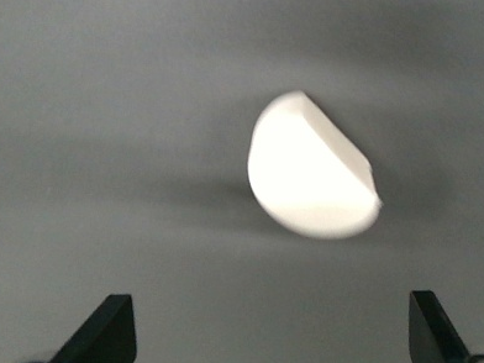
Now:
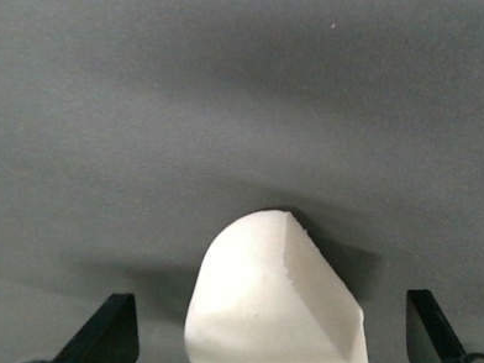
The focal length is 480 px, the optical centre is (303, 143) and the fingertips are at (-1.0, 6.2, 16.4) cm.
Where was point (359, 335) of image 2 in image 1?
[367, 175]
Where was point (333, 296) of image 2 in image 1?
[346, 148]
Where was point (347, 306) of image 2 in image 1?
[357, 156]
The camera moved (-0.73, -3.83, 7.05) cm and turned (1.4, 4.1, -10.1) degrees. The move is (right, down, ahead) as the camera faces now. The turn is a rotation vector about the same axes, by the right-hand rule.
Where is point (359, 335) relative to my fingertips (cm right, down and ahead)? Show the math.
Same point in image 1: (367, 175)
Lens distortion: small
With the camera's turn undone = (367, 175) rotated by (-1.4, -4.1, 10.1) degrees = (325, 194)
Parallax in y = 194 - 335 = -141 px
Pixels from centre = 194 - 143 = 51 px
Depth = (focal length * move down - pixels from centre * move ahead) / parallax = (480 * (-3.83) - 51 * 7.05) / (-141) = (-1838.4 - 359.55) / (-141) = -2197.95 / (-141) = 15.6 cm
Right of the camera = (x - centre x) * depth / focal length = (359 - 303) * 15.6 / 480 = 1.8 cm
Down from the camera = (y - centre y) * depth / focal length = (335 - 143) * 15.6 / 480 = 6.2 cm
From the fingertips = (right, down, depth) - fingertips = (1.8, 6.2, 15.6) - (-1.0, 6.2, 16.4) = (2.8, 0.0, -0.8) cm
Between the fingers? maybe
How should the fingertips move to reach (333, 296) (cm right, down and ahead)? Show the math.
Same point in image 1: (346, 148)
Lens distortion: small
With the camera's turn undone = (346, 148) rotated by (-1.4, -4.1, 10.1) degrees = (309, 164)
Parallax in y = 164 - 296 = -132 px
Pixels from centre = 164 - 143 = 21 px
Depth = (focal length * move down - pixels from centre * move ahead) / parallax = (480 * (-3.83) - 21 * 7.05) / (-132) = (-1838.4 - 148.05) / (-132) = -1986.45 / (-132) = 15.0 cm
Right of the camera = (x - centre x) * depth / focal length = (333 - 303) * 15.0 / 480 = 0.9 cm
Down from the camera = (y - centre y) * depth / focal length = (296 - 143) * 15.0 / 480 = 4.8 cm
From the fingertips = (right, down, depth) - fingertips = (0.9, 4.8, 15.0) - (-1.0, 6.2, 16.4) = (1.9, -1.4, -1.4) cm
Between the fingers? maybe
